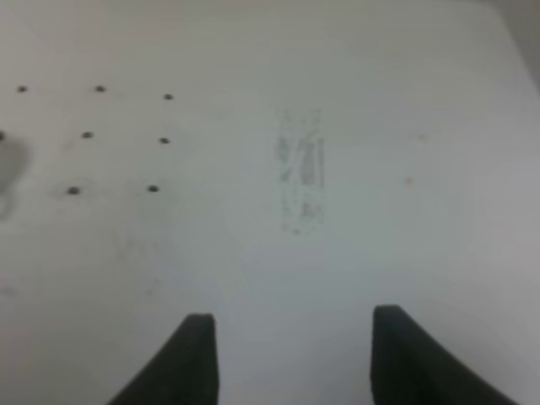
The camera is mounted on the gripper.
Input: For this photo, is the point at x=244, y=371 or the point at x=40, y=188 closer to the camera?
Output: point at x=244, y=371
Input: Give the 3D distance separating the point at x=40, y=188 and the point at x=108, y=56. Report lengths in millimetres. Leave out the unit.
Output: 198
Input: The point at x=216, y=104 is how far from the camera in millimetres? Leave out the unit.
Output: 543
Input: How far back from the lens is the point at x=108, y=56 in millimetres? Leave out the unit.
Output: 588
